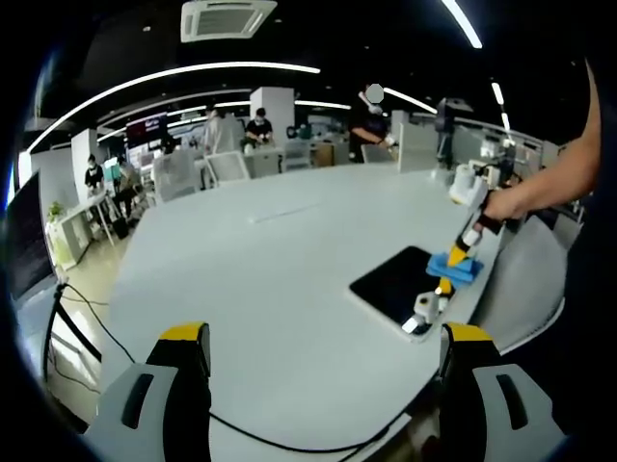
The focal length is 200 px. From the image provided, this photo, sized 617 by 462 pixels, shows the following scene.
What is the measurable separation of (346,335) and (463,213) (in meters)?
0.730

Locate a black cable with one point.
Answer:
(301, 450)

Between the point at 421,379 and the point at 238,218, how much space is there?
65.7 centimetres

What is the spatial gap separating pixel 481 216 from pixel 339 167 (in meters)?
1.216

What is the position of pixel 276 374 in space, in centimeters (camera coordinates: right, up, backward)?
(-5.5, -17.7, -21.2)

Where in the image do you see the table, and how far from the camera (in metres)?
(270, 279), 0.380 metres

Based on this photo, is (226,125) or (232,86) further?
(232,86)

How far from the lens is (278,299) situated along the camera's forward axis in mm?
334

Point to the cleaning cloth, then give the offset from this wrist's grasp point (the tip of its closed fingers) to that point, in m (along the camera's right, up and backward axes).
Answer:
(456, 269), offset (0.283, -0.021, -0.223)

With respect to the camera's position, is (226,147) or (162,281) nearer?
(162,281)

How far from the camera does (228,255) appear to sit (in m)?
0.449

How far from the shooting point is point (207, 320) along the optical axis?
11.02 inches

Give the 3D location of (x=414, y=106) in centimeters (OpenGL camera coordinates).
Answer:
(293.0, 399.8, -493.0)

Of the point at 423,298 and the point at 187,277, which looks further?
the point at 187,277

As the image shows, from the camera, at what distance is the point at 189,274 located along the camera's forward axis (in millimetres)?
382

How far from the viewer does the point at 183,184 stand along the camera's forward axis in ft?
5.658

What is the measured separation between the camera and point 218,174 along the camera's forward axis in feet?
6.101

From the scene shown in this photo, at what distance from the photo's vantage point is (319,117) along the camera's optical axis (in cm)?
514.9

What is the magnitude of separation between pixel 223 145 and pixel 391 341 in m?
2.500

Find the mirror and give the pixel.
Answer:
(395, 284)

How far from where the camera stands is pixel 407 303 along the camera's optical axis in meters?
0.309
